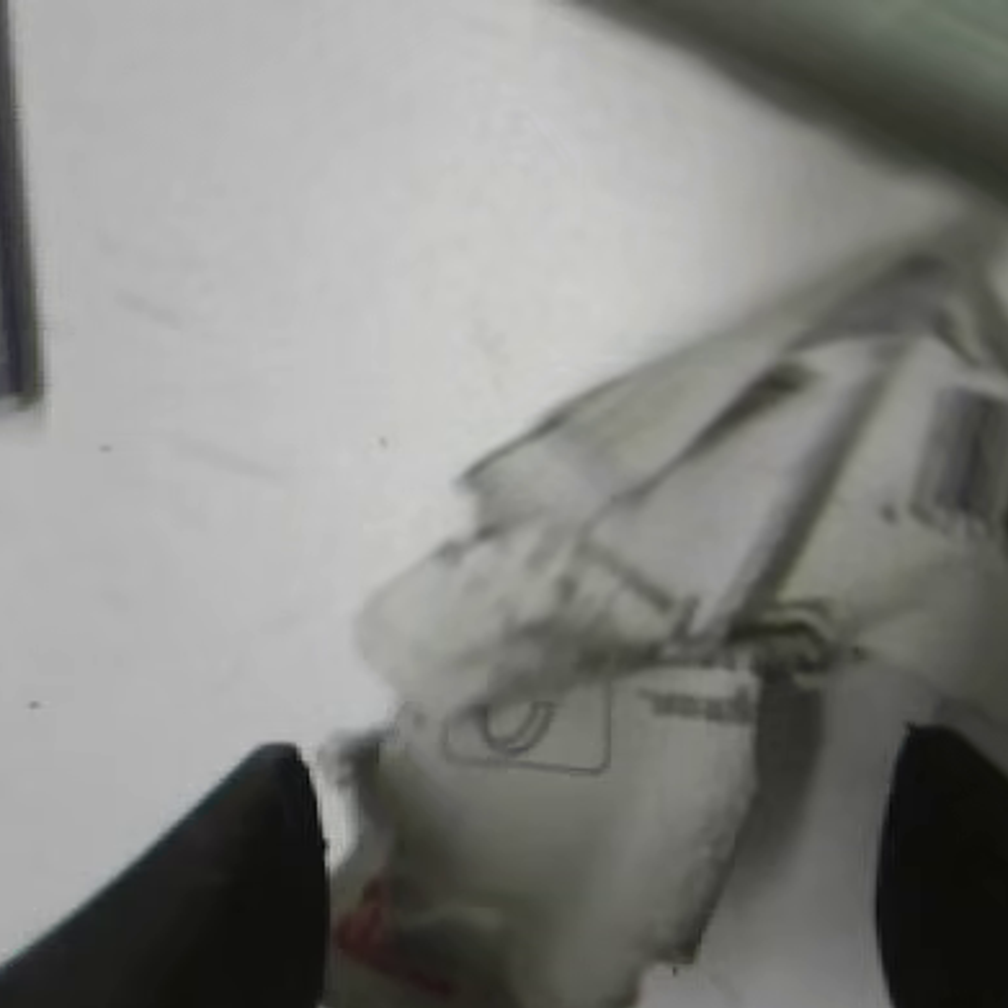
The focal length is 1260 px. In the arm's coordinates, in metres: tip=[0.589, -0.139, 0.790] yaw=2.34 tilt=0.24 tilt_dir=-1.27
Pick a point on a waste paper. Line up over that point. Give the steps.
Waste paper: at (612, 697)
Where the gripper would land: (620, 797)
Gap right in the picture ≈ -0.001 m
Gap up in the picture ≈ 0.011 m
Picture right, in the arm's axes = (cos(yaw), sin(yaw)) = (cos(2.34), sin(2.34)) = (-0.696, 0.718)
Picture up, in the arm's axes = (-sin(yaw), cos(yaw)) = (-0.718, -0.696)
Move = gap right × picture right + gap up × picture up = -0.001 × (-0.696, 0.718) + 0.011 × (-0.718, -0.696) = (-0.007, -0.008) m
Goal = tip + move = (0.589, -0.139) + (-0.007, -0.008) = (0.582, -0.147) m
Length of the move = √((-0.007)² + (-0.008)²) = 0.011 m
Lined up to begin with (within 0.02 m)? 0.011 < 0.02, so yes
